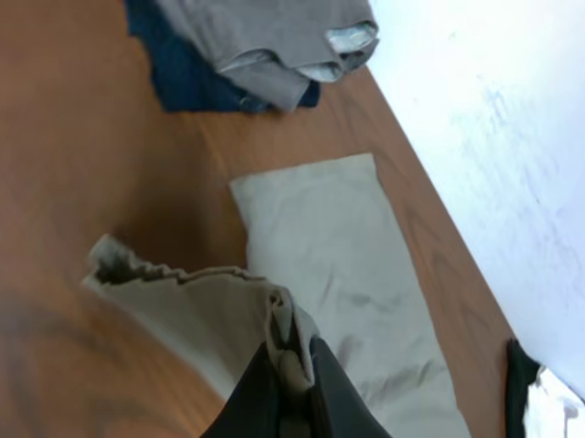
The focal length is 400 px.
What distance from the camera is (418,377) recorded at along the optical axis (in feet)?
1.75

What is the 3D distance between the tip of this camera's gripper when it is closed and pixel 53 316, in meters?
0.26

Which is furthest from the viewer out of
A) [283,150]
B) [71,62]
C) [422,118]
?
[422,118]

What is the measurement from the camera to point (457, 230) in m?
0.70

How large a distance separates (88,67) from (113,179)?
10.0 cm

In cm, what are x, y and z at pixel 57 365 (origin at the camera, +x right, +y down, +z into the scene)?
(-16.6, 10.4, 27.8)

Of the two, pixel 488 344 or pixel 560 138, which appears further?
pixel 488 344

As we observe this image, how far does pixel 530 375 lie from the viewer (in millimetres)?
721

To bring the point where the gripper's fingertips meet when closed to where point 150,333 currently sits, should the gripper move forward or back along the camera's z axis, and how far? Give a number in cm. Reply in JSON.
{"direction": "forward", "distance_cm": 22.5}

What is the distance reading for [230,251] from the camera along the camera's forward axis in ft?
1.28

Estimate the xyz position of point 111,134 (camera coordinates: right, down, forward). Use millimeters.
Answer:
(-155, -73, 339)

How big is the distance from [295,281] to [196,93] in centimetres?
22.0

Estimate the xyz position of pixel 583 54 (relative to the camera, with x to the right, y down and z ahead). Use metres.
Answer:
(0.351, -0.199, 0.471)

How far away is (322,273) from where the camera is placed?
0.46 meters

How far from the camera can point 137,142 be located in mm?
352

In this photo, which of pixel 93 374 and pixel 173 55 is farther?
pixel 173 55

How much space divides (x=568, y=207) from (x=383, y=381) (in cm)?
37.8

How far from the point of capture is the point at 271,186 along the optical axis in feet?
1.44

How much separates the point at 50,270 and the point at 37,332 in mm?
44

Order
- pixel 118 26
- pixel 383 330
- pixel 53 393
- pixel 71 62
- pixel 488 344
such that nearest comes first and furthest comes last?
1. pixel 53 393
2. pixel 71 62
3. pixel 118 26
4. pixel 383 330
5. pixel 488 344

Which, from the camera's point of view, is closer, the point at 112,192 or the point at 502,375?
the point at 112,192

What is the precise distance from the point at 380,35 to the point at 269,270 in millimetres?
405

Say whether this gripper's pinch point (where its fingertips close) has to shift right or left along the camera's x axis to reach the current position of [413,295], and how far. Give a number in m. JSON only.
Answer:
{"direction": "right", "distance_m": 0.175}

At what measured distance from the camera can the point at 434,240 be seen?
0.64 metres

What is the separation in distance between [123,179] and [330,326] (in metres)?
0.27

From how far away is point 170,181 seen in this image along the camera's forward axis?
14.34 inches

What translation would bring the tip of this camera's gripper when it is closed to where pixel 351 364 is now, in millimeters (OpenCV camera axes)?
(69, 137, 366)
